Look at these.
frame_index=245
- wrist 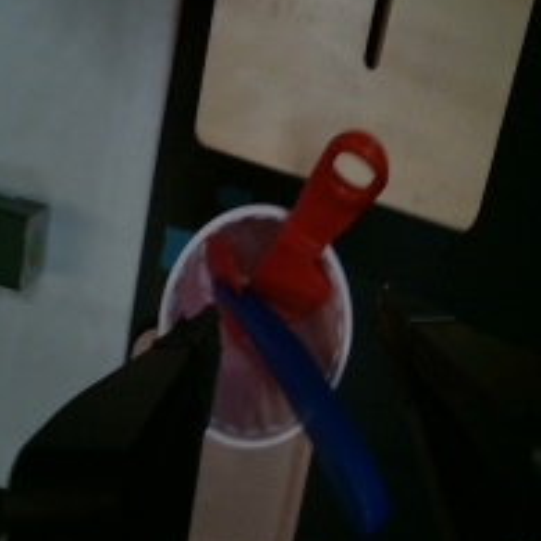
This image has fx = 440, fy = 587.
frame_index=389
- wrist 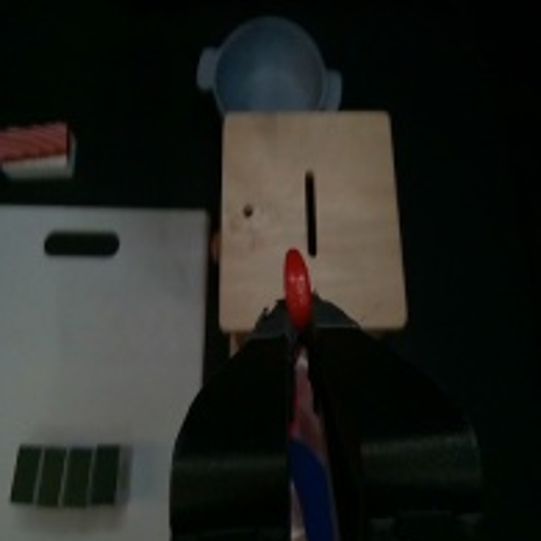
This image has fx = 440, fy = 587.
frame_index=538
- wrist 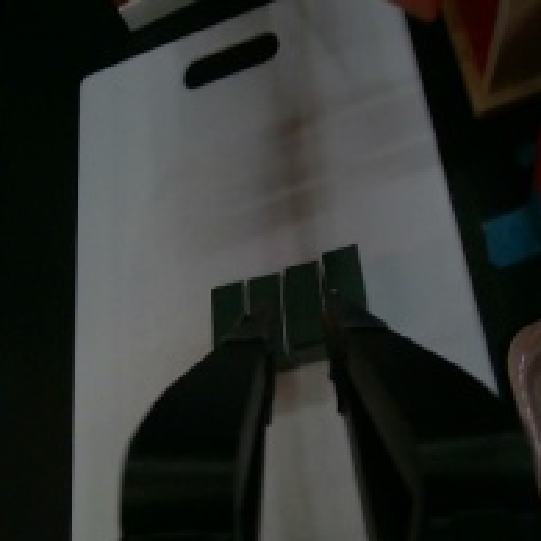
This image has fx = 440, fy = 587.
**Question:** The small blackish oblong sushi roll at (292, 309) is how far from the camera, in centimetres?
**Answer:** Estimated at 25.1 centimeters.

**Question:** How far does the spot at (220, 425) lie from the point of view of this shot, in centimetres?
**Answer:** The spot at (220, 425) sits about 7.8 centimeters away.

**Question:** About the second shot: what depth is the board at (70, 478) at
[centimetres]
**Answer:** 38.2 centimeters from the camera.

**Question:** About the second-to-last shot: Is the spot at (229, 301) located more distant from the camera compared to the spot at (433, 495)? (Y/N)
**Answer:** Y

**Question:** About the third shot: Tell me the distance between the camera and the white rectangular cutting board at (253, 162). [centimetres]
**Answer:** Close to 33.0 centimeters.

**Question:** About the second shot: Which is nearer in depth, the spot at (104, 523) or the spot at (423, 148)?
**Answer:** Pretty sure it's the spot at (104, 523).

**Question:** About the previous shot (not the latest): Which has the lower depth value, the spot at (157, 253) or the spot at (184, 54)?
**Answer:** The spot at (157, 253).

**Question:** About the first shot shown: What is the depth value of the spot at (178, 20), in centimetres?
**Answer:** Estimated at 30.2 centimeters.

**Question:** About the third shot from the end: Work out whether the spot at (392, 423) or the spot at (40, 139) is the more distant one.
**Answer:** The spot at (392, 423) is more distant.

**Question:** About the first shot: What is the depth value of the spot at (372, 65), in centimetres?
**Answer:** Roughly 22.1 centimeters from the viewpoint.

